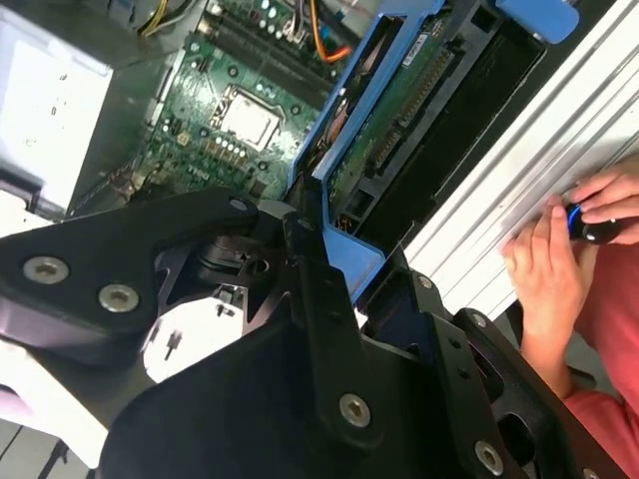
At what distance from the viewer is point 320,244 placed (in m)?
0.11

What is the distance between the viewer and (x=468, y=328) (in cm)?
11.9

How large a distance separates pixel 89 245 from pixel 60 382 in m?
0.03

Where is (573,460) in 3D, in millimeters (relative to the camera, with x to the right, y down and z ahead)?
(53, 47, 82)

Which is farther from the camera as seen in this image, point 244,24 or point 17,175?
point 244,24

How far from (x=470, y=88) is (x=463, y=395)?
0.08 m

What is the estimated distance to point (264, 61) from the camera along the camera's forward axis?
40.3 cm

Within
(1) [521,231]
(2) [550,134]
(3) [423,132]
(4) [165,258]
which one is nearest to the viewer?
(4) [165,258]

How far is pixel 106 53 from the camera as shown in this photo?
29.7cm

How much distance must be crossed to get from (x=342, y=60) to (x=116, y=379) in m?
0.39

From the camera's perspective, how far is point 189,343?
0.62 meters

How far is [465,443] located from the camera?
71 mm

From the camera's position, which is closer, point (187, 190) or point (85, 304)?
point (85, 304)

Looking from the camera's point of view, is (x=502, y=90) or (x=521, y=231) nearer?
(x=502, y=90)

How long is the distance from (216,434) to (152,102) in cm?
43.3

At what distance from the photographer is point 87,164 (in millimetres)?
326

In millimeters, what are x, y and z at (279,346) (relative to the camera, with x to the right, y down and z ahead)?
(-8, 22, 80)

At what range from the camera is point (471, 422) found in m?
0.08

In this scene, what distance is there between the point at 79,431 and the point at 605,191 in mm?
539

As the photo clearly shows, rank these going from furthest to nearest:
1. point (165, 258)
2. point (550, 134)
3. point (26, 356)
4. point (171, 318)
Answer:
point (171, 318), point (550, 134), point (165, 258), point (26, 356)

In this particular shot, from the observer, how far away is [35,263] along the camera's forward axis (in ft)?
0.22

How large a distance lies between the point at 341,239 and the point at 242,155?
0.36 metres

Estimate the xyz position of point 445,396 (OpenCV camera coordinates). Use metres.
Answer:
(0.026, 0.033, 0.080)
